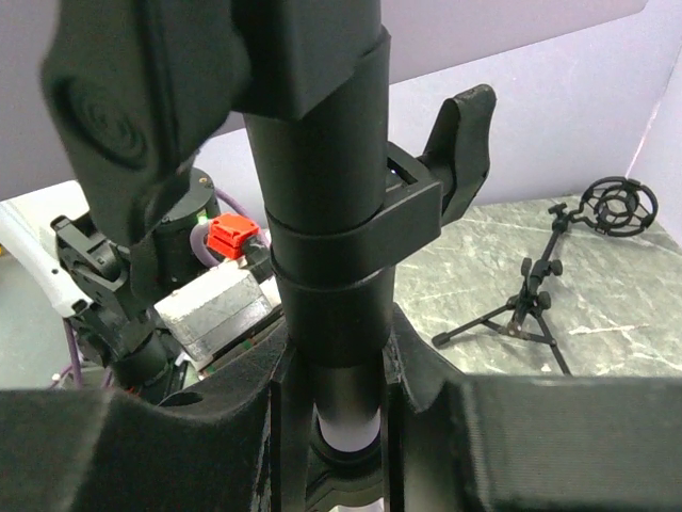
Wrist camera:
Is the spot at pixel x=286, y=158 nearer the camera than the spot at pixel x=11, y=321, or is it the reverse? The spot at pixel x=286, y=158.
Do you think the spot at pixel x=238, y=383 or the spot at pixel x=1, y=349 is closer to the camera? The spot at pixel x=238, y=383.
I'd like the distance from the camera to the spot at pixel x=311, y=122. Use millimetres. Approximately 75 millimeters.
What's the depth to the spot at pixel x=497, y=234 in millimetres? Approximately 713 millimeters.
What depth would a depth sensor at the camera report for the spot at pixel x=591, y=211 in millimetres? Approximately 702 millimeters.
